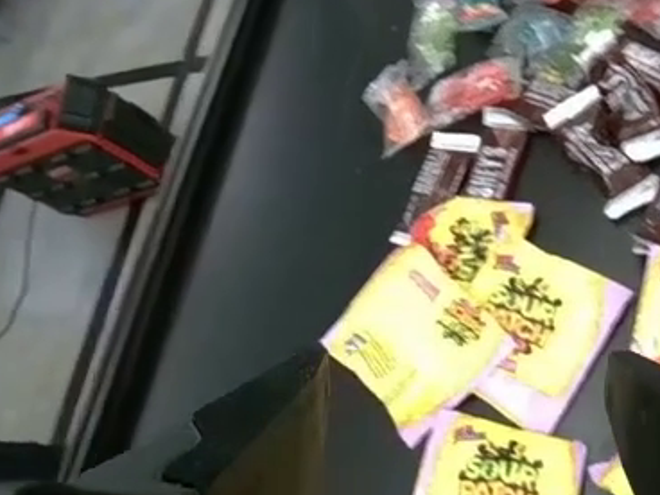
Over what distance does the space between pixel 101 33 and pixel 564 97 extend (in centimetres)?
262.7

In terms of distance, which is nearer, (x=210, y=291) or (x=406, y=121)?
(x=406, y=121)

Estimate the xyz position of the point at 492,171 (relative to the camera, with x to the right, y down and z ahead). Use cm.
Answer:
(9.2, -4.3, 32.0)

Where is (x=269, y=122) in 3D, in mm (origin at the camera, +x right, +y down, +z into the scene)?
(-43, -94, 457)

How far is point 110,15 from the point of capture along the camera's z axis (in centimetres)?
260.3

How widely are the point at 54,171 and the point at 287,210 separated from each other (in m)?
1.648

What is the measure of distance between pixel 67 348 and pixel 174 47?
111.0 centimetres

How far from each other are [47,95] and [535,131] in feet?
5.545

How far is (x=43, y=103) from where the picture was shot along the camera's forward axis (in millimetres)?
1721

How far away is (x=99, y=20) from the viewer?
263.2 cm

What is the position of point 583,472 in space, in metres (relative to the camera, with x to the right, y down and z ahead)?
(0.112, 0.100, 0.239)

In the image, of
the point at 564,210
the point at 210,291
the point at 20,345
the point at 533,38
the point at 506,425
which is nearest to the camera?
the point at 506,425

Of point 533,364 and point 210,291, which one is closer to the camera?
point 533,364

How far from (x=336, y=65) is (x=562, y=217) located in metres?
0.220

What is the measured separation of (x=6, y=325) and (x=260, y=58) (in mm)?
2034

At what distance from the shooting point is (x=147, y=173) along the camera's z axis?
1.818 meters

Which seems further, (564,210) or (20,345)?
(20,345)

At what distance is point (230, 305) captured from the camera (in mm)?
406

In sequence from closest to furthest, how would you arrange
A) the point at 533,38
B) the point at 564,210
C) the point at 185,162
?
the point at 564,210, the point at 533,38, the point at 185,162

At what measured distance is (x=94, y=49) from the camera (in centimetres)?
255.6

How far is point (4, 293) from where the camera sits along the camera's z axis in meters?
2.263

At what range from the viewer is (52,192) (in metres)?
1.969

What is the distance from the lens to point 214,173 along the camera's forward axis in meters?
0.471
